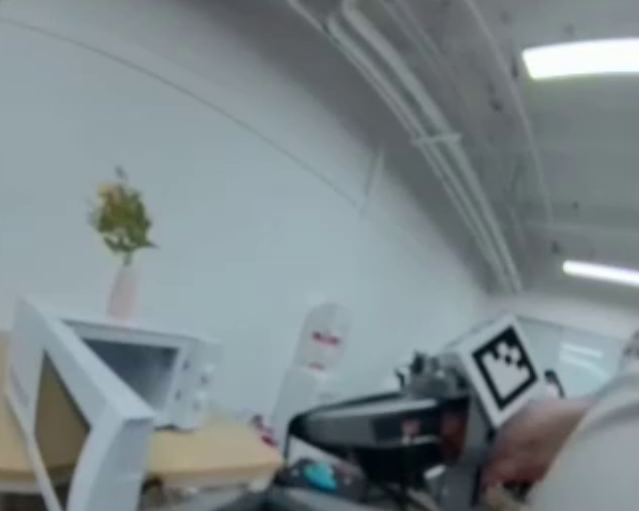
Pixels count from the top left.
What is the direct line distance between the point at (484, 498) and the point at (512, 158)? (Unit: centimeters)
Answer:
Approximately 421.8 centimeters.
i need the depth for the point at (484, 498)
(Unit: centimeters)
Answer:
Approximately 19.7 centimeters.
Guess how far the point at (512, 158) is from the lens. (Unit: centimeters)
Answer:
Approximately 352.8 centimeters.
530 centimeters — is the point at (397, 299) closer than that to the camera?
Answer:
Yep.
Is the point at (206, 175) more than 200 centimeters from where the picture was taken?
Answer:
Nope.
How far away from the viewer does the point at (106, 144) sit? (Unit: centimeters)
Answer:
Approximately 119.6 centimeters.
